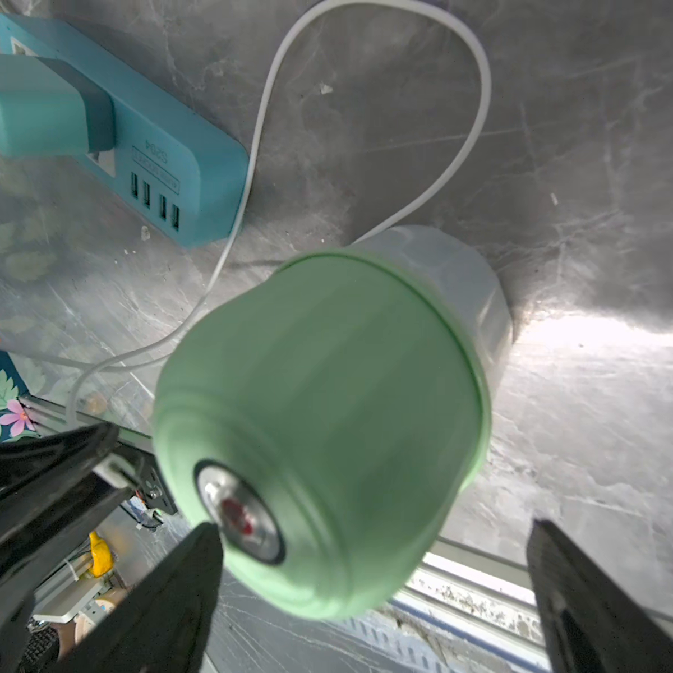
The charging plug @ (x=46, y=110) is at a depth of 16.2 centimetres.
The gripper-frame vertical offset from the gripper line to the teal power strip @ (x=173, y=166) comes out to 7.2 centimetres up.
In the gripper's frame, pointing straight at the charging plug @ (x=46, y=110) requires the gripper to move up.
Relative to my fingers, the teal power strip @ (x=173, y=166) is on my left.
